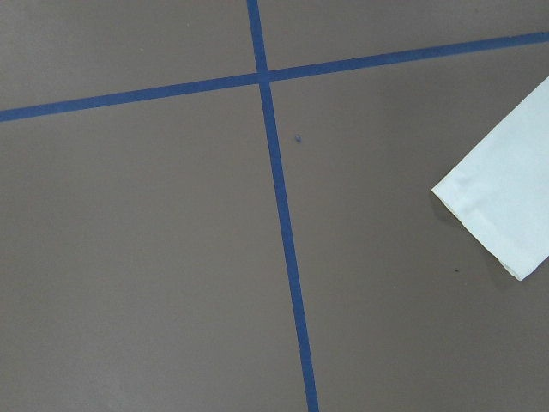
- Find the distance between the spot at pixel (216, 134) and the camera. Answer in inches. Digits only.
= 14.5
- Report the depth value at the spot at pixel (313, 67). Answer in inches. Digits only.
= 14.5
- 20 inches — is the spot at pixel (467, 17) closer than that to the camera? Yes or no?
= Yes
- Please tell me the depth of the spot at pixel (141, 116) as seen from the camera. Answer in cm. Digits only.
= 36.7
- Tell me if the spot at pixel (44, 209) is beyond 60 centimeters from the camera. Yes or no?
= No
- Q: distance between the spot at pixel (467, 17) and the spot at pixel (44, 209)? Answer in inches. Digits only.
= 16.9
